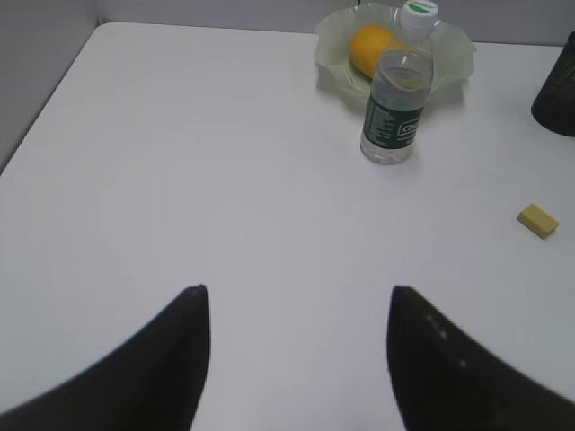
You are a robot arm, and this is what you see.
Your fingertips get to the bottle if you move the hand 10.9 centimetres to the right, 3.3 centimetres up and 34.4 centimetres forward.
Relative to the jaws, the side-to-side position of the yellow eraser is 24.2 centimetres to the right.
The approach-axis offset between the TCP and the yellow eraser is 31.1 centimetres.
